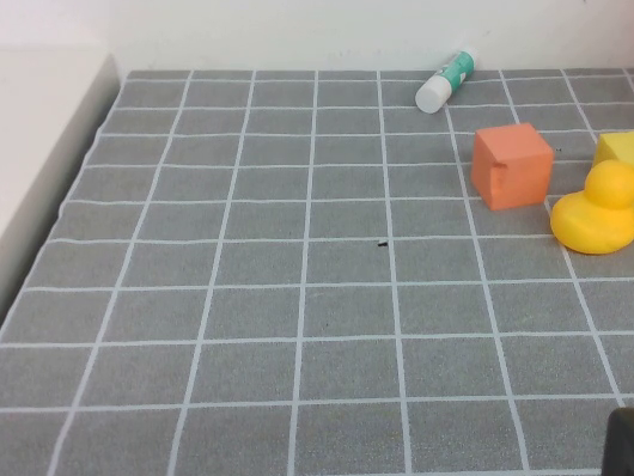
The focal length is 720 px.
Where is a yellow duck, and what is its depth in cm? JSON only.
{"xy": [593, 220], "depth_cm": 40.2}
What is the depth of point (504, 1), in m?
0.56
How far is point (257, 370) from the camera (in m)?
0.35
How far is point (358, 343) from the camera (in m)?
0.36
